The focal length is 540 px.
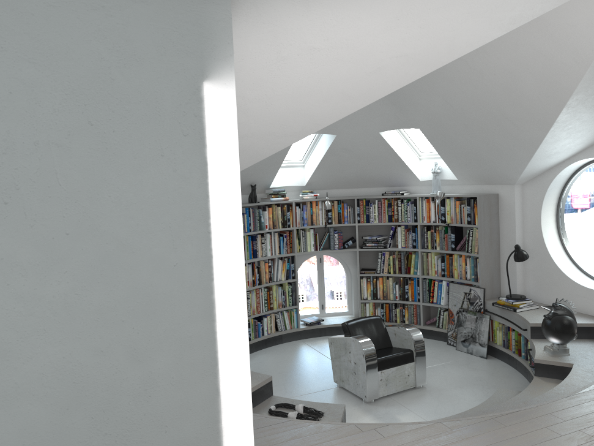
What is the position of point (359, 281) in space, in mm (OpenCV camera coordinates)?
(926, 866, 8096)

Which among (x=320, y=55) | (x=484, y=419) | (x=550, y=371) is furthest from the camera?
(x=550, y=371)

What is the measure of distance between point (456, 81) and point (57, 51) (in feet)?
12.9

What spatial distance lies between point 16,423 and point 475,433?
2.74 metres

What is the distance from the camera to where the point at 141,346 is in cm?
251

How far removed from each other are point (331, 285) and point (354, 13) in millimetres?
32741

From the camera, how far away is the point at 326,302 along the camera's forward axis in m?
35.1

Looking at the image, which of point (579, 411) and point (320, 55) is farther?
point (579, 411)

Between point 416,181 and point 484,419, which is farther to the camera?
point 416,181

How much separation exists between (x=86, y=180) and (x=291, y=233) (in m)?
5.65

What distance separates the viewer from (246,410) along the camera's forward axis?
275 cm

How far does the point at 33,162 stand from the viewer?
7.48 feet

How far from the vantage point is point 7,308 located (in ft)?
7.47

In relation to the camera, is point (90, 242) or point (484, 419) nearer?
point (90, 242)

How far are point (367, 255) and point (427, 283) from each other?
3.38 ft

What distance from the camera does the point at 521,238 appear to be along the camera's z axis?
22.8 ft

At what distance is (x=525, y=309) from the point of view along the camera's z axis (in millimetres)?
6488

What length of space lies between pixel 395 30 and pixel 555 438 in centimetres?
272

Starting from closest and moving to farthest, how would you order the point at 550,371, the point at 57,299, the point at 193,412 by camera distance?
the point at 57,299
the point at 193,412
the point at 550,371

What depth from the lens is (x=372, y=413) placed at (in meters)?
5.52

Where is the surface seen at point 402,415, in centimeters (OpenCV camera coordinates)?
(105, 191, 547)

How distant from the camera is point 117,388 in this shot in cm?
248

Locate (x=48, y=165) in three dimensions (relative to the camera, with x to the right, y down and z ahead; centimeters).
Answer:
(-106, -25, 230)
